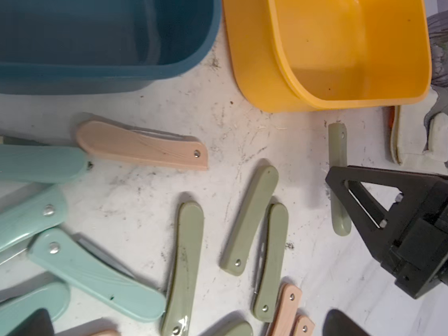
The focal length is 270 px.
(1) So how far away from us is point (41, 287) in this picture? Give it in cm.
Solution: 14.5 cm
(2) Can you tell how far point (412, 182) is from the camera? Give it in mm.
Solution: 203 mm
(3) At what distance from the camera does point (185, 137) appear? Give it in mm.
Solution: 218 mm
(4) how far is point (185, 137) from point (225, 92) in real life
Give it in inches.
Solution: 2.3 in
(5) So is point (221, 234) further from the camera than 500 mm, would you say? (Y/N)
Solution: N
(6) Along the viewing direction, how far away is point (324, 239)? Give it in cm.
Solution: 31.0 cm
